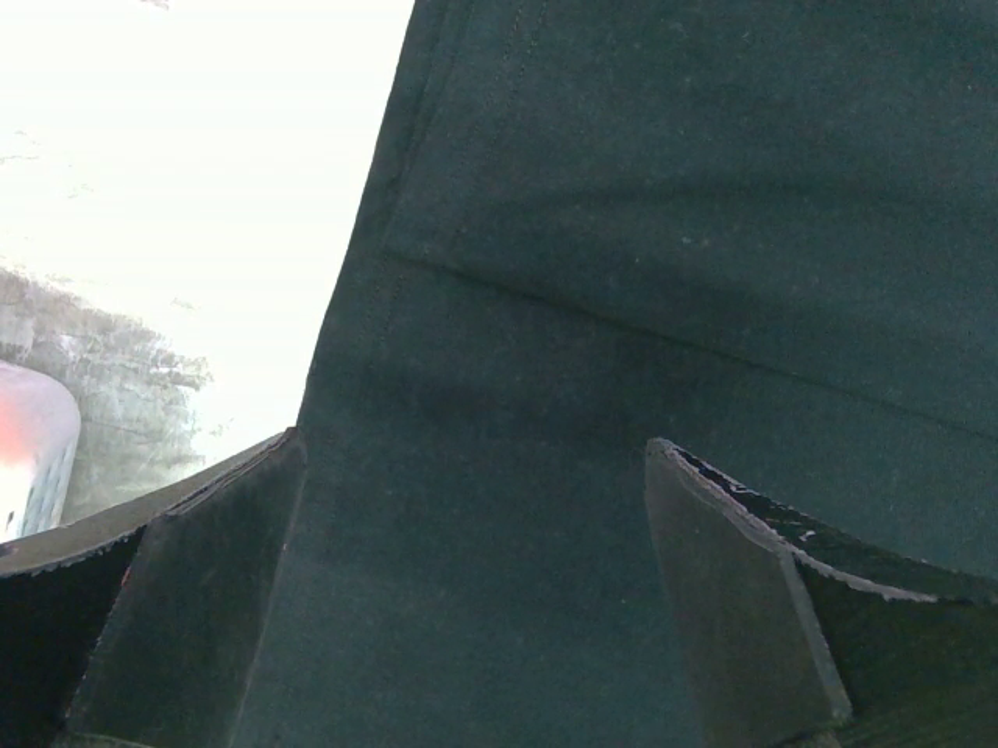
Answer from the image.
Compared to the white basket located at (39,413), does the black cloth located at (697,225) lie to the left or the right in this wrist-camera image?
Answer:
Right
Is it true that advancing the gripper 6 cm would make its fingertips undershoot the black cloth located at (697,225)?
Answer:
Yes
To bring the black cloth located at (697,225) over to the white basket located at (39,413), does the robot need to move it down or up in the image?
Answer:
Down
